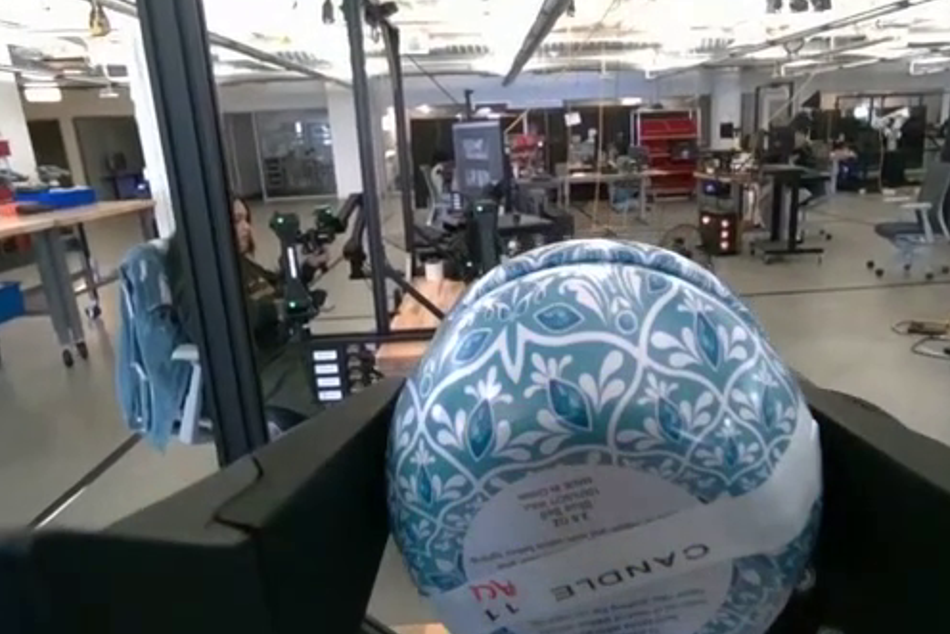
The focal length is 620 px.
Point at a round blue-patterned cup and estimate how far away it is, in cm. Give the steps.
Position in the image: (606, 454)
Edges: (391, 444), (816, 444)
Span in pixels = 816 - 391 = 425 px
Physical span ≈ 5.8 cm
Distance from the camera = focal length · physical span / span in pixels = 620 · 5.8 / 425 = 8.5 cm
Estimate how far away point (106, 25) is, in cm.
483.2
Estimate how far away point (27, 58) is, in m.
4.92
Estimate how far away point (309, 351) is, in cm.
194.1
